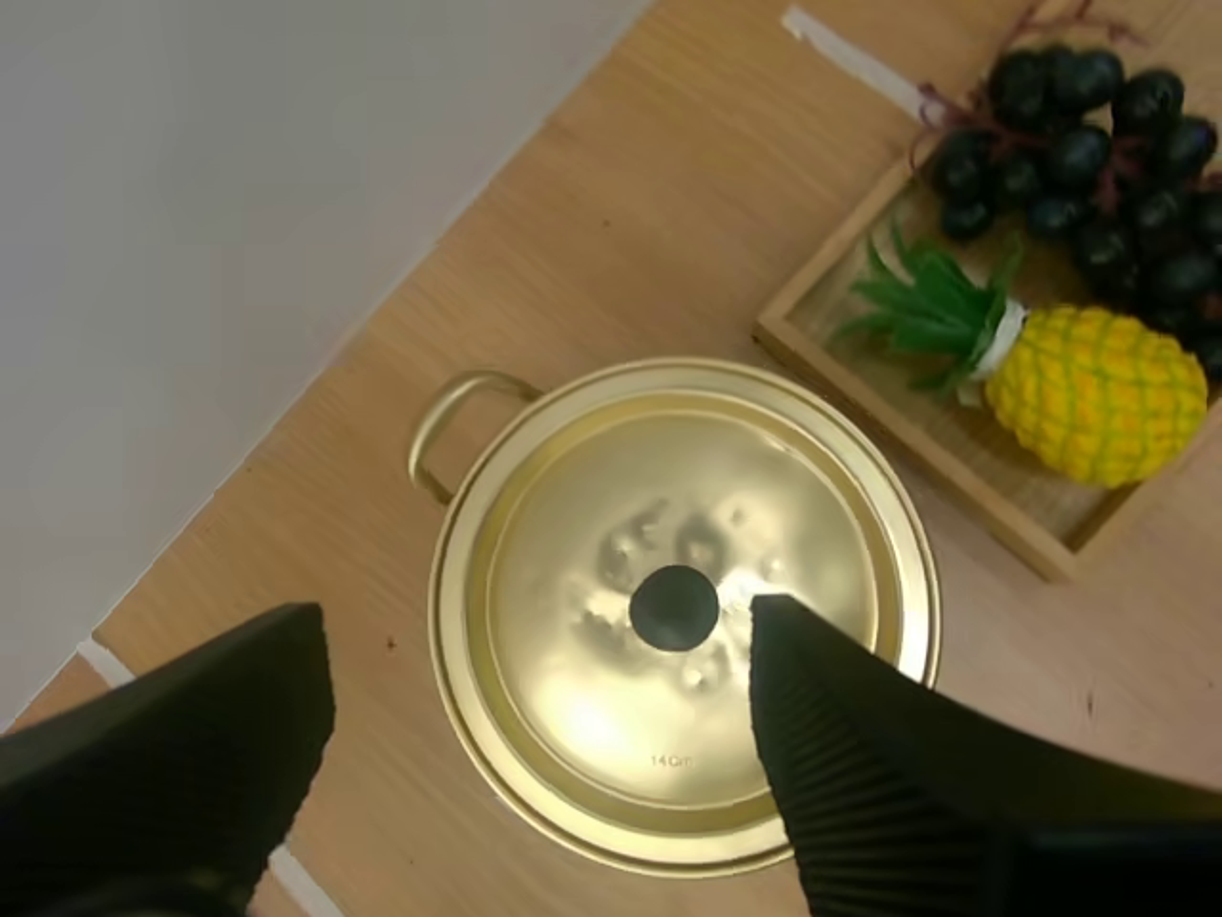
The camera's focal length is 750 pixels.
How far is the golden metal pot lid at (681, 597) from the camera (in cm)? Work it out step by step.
Actual size ≈ 16.9 cm
Opposite edges: (511, 804), (836, 411)
Size in the image = √((836 - 511)² + (804 - 411)²) = 510 px
Distance = focal length · actual size / size in the image = 750 · 16.9 / 510 = 24.9 cm
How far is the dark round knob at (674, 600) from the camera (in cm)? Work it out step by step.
Actual size ≈ 2.6 cm
Opposite edges: (674, 566), (674, 650)
Size in the image = 650 - 566 = 84 px
Distance = focal length · actual size / size in the image = 750 · 2.6 / 84 = 23.2 cm
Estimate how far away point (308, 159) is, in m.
0.265
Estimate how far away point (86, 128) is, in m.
0.198
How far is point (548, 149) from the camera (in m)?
0.356
